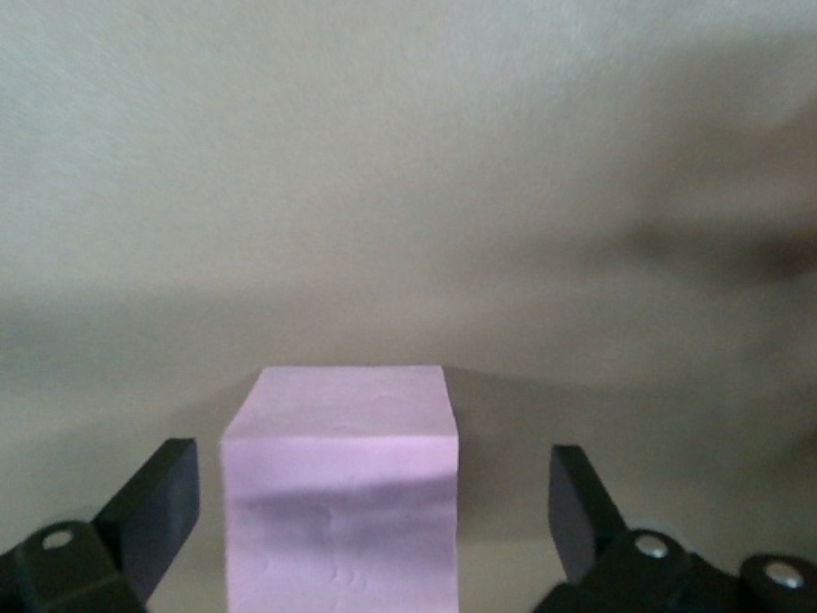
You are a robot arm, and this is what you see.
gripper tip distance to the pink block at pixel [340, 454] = 0.6 inches
